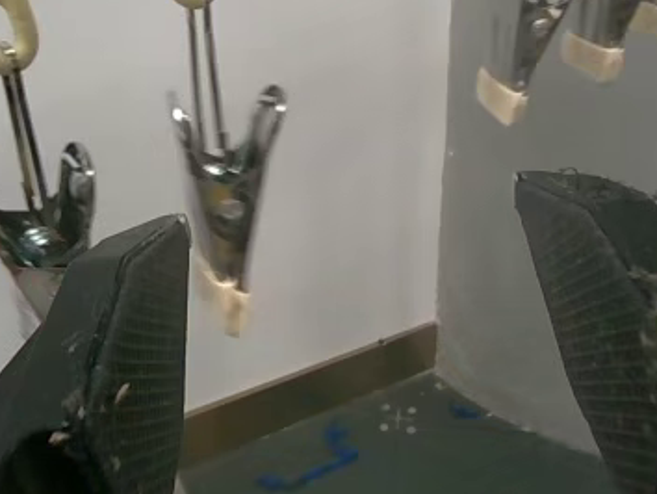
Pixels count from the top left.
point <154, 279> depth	9.0 cm
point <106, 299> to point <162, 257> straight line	1.9 cm
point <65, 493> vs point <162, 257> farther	point <162, 257>
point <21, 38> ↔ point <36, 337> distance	15.4 cm
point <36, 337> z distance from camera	7.6 cm
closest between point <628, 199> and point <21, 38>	point <628, 199>
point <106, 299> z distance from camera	7.7 cm
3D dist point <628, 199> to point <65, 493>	6.7 cm
